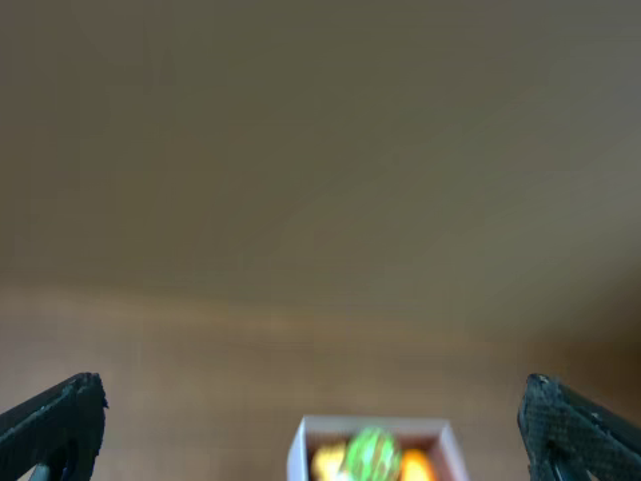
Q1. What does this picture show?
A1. A blurry view from a gripper with two dark fingers shows a light-coloured box with colourful items inside, on a brownish surface.

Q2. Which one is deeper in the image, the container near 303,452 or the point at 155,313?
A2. The point at 155,313.

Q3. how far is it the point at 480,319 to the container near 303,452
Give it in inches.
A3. 18.9 inches.

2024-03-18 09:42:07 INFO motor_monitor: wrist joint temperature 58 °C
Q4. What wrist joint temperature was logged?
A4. 58 °C

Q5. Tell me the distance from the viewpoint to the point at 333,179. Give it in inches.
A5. 24.1 inches.

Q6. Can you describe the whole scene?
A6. Two dark gripper fingers reach in from the lower left and lower right corners. Between them, at the bottom edge, is a whitish open box holding yellow, green and orange items. The rest of the view is a plain, blurry brown and grey-brown background.

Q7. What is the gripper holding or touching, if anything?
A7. Nothing that can be seen

